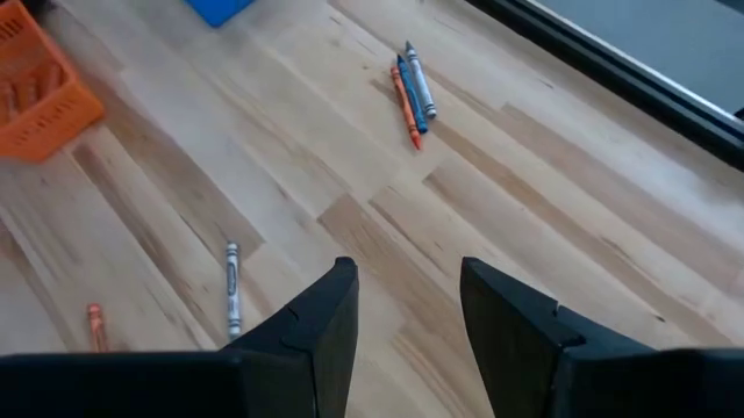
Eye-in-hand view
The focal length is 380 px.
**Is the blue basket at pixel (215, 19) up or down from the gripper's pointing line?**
up

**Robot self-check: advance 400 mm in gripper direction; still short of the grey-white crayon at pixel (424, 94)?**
no

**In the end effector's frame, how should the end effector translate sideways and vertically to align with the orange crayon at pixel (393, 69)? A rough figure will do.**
right by 3 mm, up by 56 mm

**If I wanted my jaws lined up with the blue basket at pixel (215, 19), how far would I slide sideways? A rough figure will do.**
left by 194 mm

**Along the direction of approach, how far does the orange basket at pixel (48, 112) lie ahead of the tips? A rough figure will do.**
270 mm

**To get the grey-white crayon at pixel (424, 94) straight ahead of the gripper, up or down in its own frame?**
up

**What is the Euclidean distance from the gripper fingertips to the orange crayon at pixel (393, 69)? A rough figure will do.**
308 mm

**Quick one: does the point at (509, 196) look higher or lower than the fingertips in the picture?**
higher

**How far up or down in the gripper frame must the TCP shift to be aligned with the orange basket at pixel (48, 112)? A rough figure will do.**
up by 18 mm

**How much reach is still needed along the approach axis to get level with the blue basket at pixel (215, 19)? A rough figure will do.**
366 mm

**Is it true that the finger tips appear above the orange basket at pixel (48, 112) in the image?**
no

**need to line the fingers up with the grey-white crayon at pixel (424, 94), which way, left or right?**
right

